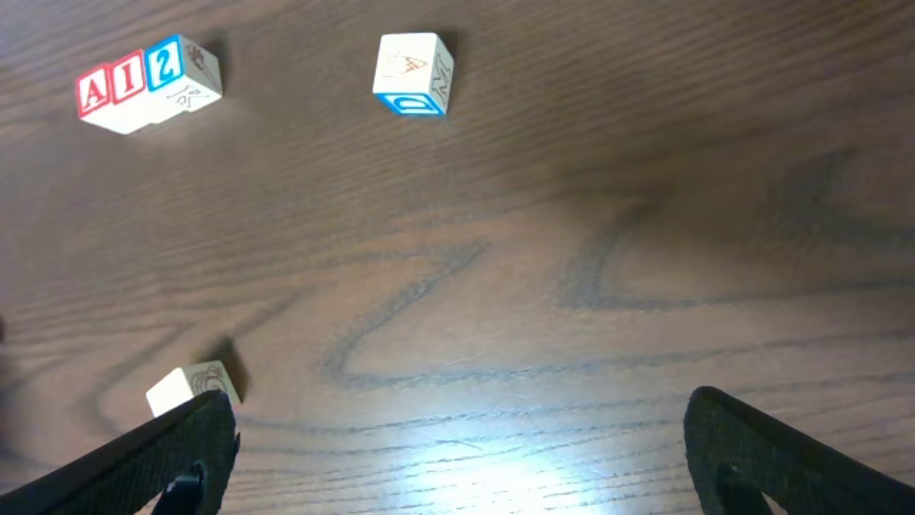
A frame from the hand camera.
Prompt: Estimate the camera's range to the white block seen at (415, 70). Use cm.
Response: roughly 22.2 centimetres

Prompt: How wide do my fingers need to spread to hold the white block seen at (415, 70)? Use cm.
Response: roughly 4.0 centimetres

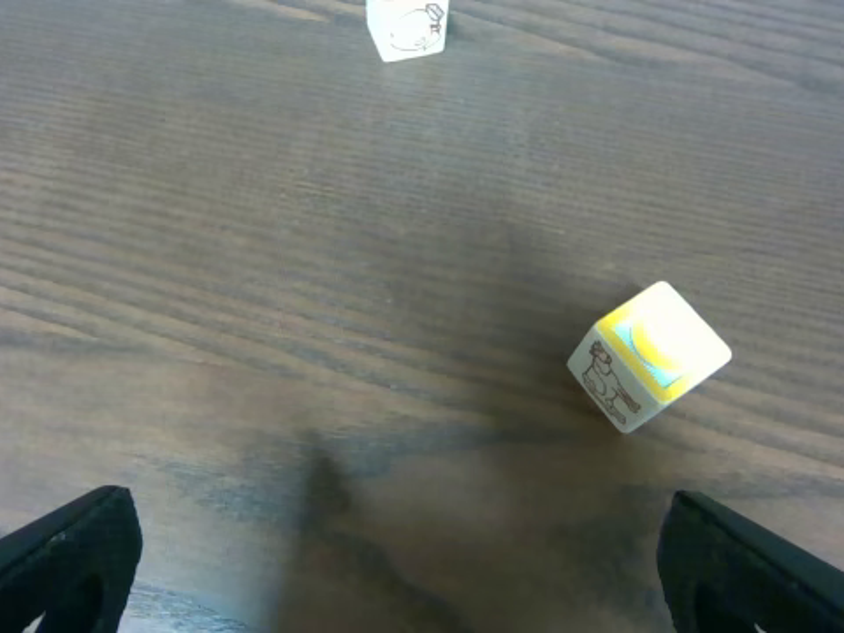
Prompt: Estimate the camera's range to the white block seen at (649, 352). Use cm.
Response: roughly 16.2 centimetres

